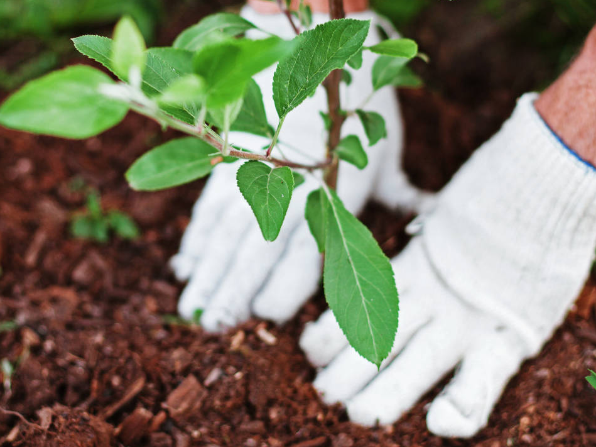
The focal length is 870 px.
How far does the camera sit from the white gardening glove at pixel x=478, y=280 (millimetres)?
547 mm

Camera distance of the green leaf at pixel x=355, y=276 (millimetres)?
421 mm

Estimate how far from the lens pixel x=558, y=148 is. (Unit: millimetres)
519 mm

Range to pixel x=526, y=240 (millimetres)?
539 mm

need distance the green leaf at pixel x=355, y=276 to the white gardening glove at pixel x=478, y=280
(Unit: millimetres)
157 mm

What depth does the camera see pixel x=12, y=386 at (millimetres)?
541 mm

